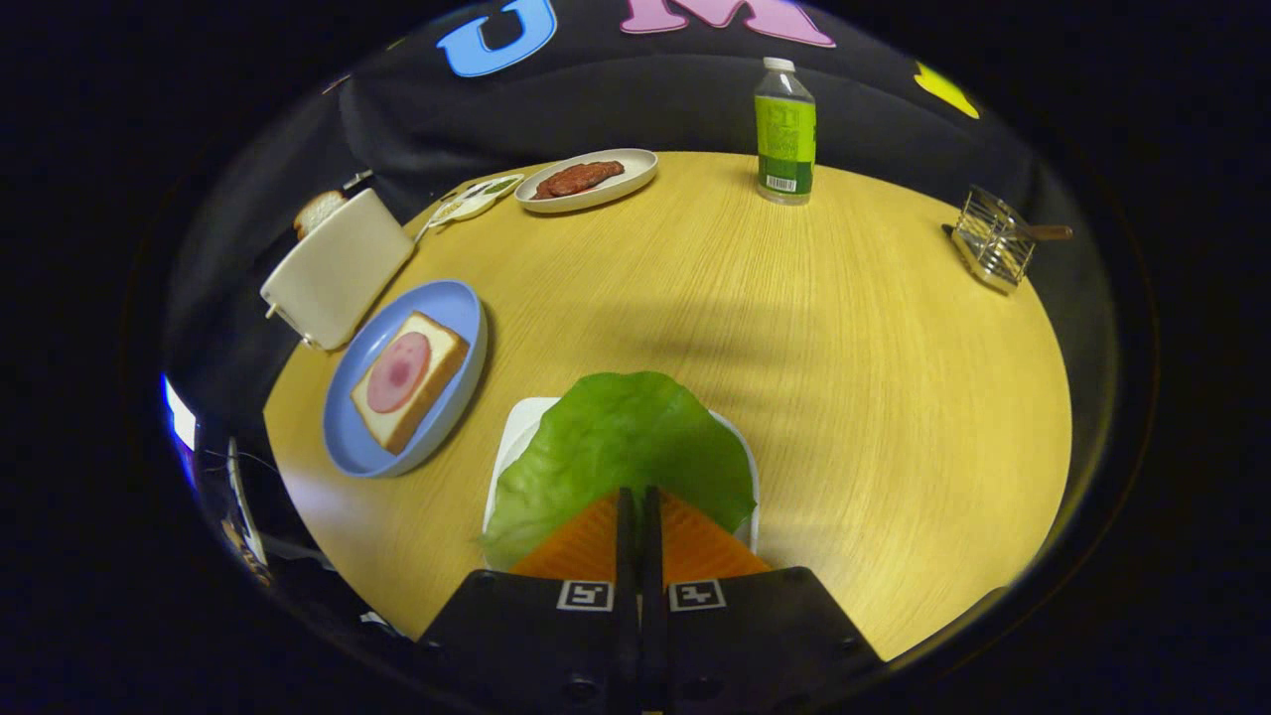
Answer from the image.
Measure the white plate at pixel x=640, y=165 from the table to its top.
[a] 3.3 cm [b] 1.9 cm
a

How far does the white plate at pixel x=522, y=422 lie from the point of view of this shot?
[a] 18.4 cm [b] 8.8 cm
a

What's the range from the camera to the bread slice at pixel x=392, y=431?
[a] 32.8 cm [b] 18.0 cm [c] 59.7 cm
b

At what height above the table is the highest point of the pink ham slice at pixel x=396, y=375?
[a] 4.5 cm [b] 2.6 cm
b

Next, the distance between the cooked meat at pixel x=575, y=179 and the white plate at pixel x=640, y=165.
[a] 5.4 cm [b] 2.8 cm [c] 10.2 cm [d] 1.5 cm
c

